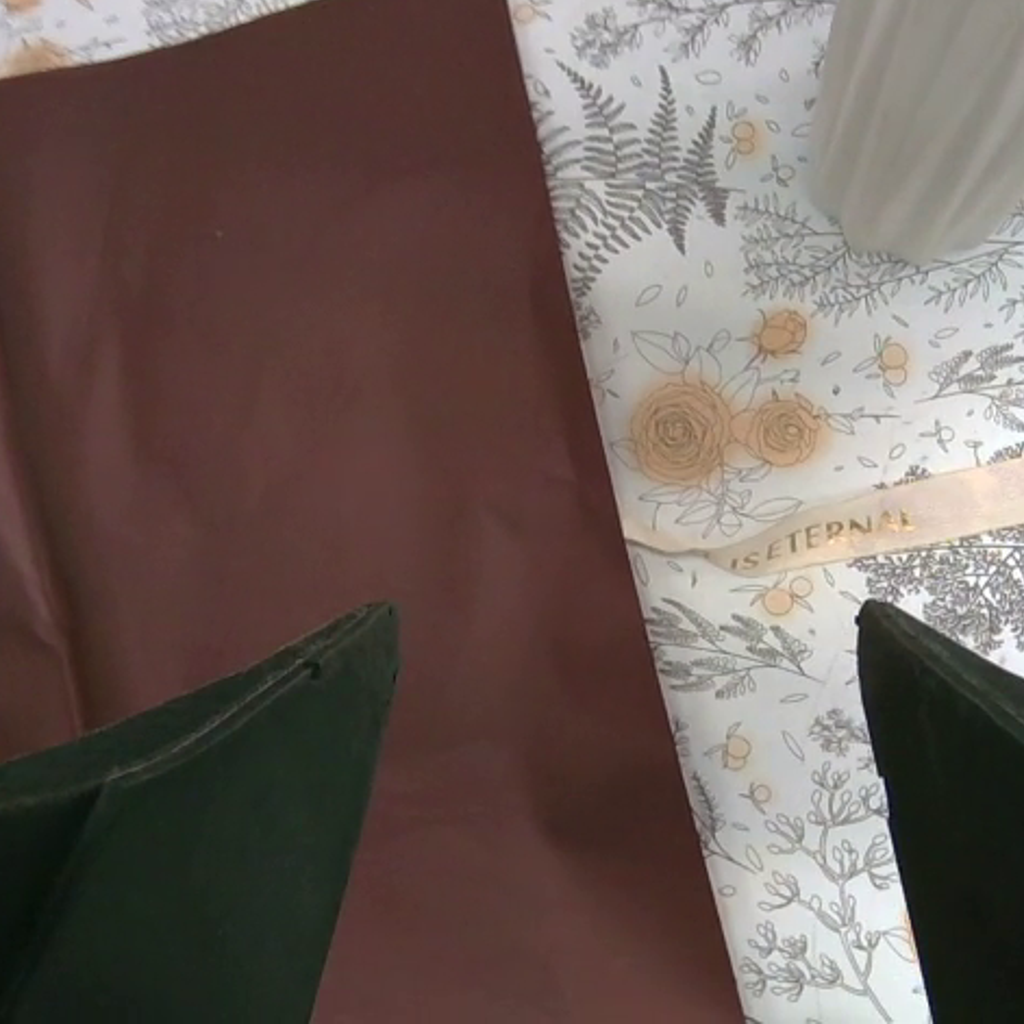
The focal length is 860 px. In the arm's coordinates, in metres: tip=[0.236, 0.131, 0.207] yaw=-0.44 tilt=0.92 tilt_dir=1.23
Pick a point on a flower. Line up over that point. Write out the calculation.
Flower: at (679, 435)
Spot straight below the gripper: (694, 579)
Gap right in the picture ≈ -0.006 m
Gap up in the picture ≈ 0.058 m
Picture right, in the arm's axes = (cos(yaw), sin(yaw)) = (cos(-0.44), sin(-0.44)) = (0.905, -0.426)
Picture up, in the arm's axes = (-sin(yaw), cos(yaw)) = (0.426, 0.905)
Move = gap right · picture right + gap up · picture up = -0.006 · (0.905, -0.426) + 0.058 · (0.426, 0.905) = (0.019, 0.055) m
Target = tip + move = (0.236, 0.131) + (0.019, 0.055) = (0.255, 0.186) m
Distance to move = √(0.019² + 0.055²) = 0.058 m
Already lined up (within 0.02 m)? 0.058 ≥ 0.02, so no
